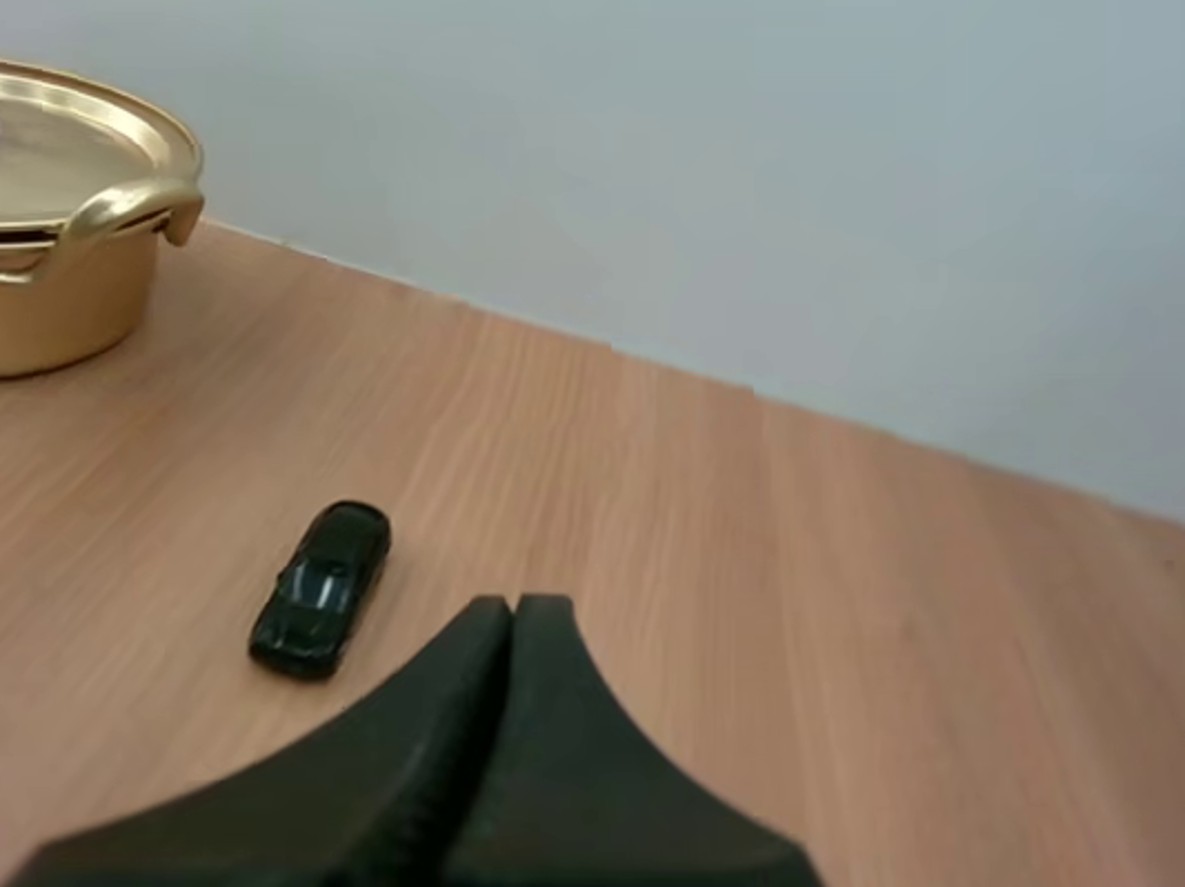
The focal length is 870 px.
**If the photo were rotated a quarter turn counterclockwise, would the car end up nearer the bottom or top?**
Bottom.

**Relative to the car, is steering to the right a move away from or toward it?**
Away from.

